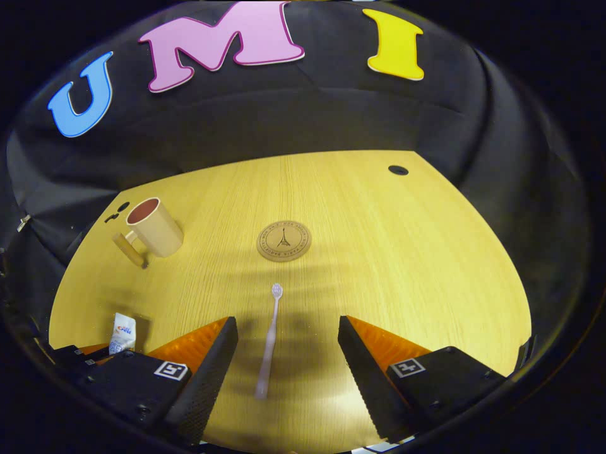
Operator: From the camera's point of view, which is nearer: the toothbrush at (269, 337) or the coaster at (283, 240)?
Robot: The nearer one is the toothbrush.
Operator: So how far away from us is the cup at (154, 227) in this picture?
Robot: It's about 274mm away.
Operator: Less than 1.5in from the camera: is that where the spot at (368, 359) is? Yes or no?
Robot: no
